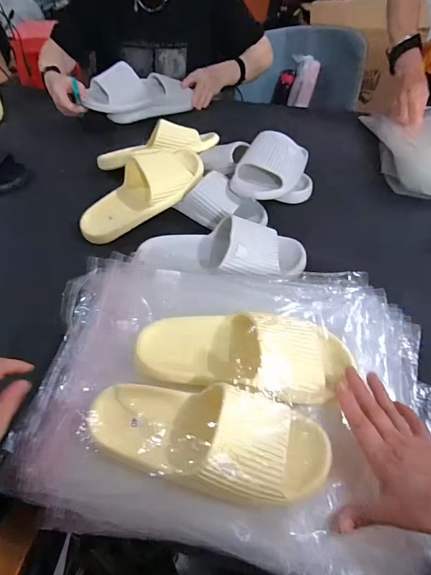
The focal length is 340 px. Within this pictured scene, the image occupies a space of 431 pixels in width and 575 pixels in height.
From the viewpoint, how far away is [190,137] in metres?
0.719

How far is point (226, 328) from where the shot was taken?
440 millimetres

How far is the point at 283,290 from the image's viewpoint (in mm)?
507

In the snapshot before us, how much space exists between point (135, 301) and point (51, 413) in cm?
18.0

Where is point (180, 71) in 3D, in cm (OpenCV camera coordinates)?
(-11.0, -62.2, 104.6)

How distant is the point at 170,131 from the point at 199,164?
0.350ft

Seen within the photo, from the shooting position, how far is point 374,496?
333 millimetres

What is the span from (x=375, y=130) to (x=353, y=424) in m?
0.718

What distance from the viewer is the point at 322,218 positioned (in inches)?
27.47

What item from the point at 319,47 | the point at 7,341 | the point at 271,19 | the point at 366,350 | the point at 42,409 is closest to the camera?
the point at 42,409

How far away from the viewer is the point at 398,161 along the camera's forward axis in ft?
2.499

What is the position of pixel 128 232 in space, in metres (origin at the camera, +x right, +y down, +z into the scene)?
(-0.167, -0.102, 0.645)

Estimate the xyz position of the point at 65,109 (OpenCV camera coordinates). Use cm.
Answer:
(-35.4, -41.0, 79.8)

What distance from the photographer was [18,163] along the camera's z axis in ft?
2.522

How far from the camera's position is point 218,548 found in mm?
312

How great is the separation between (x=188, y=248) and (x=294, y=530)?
0.419 m

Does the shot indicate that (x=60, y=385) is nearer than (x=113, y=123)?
Yes

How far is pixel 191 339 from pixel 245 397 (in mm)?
115

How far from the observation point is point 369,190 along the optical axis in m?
0.662

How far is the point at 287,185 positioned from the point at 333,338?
0.317 metres

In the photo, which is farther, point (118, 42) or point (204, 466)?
point (118, 42)

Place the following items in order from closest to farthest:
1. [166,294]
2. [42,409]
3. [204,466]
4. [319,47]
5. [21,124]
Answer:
1. [204,466]
2. [42,409]
3. [166,294]
4. [21,124]
5. [319,47]

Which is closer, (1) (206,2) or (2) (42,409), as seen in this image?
(2) (42,409)
